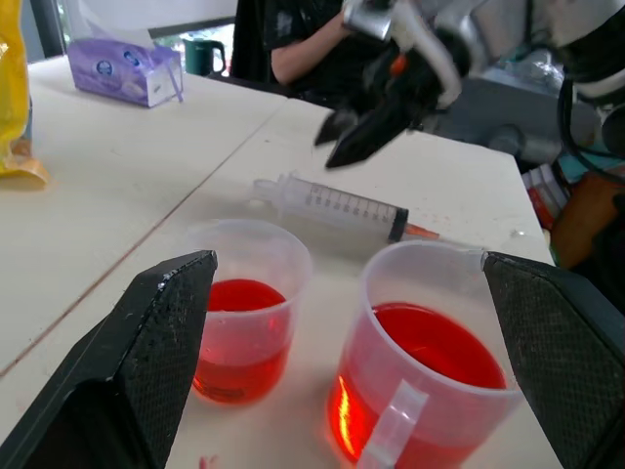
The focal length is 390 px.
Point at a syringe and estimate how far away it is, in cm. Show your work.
Location: (296, 195)
Opposite edges: (254, 187), (420, 226)
Size in the image = sqrt((420 - 254)^2 + (226 - 187)^2) = 171 px
Actual size ≈ 18.1 cm
Depth = focal length * actual size / size in the image = 390 * 18.1 / 171 = 41.3 cm
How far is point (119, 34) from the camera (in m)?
0.513
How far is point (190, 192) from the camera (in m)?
0.399
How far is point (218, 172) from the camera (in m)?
0.435
